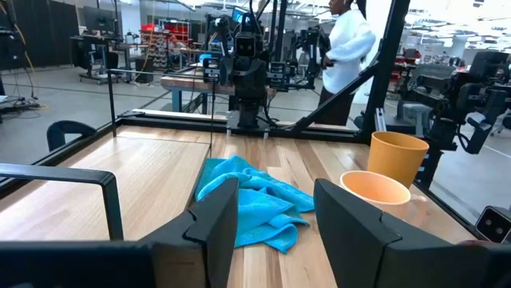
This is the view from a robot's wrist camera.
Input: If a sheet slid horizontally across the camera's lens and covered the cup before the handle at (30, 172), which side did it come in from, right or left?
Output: right
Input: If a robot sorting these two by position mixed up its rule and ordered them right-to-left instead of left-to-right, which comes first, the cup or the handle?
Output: the cup
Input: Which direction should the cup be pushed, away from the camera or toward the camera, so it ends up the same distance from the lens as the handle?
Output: toward the camera
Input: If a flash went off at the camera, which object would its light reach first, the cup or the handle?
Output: the handle
